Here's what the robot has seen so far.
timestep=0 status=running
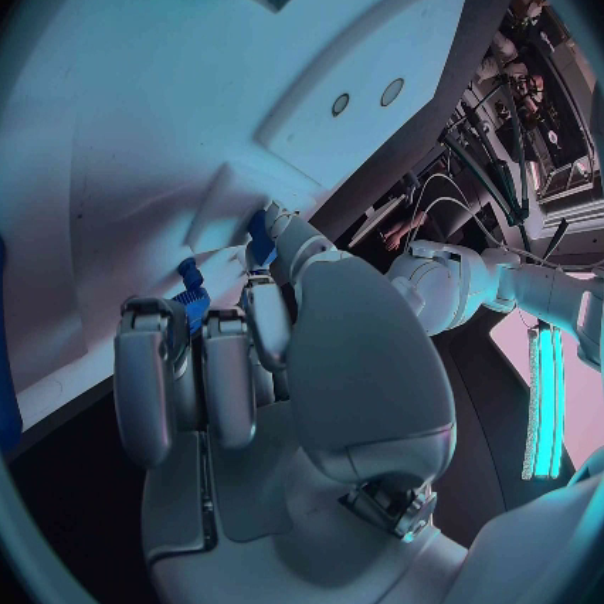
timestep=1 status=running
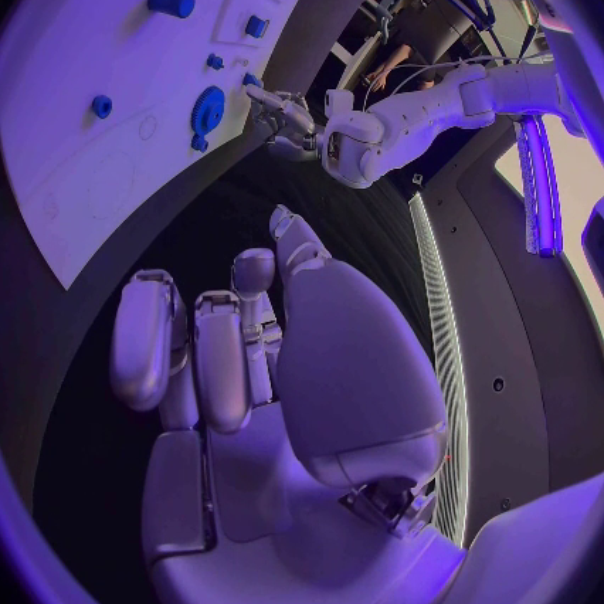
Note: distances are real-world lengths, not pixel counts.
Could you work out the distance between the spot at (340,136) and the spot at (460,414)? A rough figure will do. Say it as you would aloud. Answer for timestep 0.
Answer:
Two hundred six centimetres.
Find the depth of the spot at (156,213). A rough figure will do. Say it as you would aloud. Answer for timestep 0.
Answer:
Seven centimetres.
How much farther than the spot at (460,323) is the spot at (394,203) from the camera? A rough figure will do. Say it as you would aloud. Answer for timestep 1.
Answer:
Eighty-one centimetres.
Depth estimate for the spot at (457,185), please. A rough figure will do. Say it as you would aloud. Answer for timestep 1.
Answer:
One hundred seventy-five centimetres.
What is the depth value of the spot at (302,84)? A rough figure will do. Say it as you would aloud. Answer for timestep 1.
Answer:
Forty-five centimetres.
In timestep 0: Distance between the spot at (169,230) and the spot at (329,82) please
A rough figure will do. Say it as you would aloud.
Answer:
Ten centimetres.
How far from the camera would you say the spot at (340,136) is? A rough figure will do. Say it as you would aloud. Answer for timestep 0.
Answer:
Eleven centimetres.
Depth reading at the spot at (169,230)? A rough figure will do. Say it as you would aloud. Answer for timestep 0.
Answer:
Eight centimetres.
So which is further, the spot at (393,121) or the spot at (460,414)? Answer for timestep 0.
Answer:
The spot at (460,414).
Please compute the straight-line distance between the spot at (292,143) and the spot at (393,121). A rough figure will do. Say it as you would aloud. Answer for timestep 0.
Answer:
Twelve centimetres.
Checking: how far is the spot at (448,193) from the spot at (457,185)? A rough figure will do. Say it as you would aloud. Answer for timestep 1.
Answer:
Fifteen centimetres.
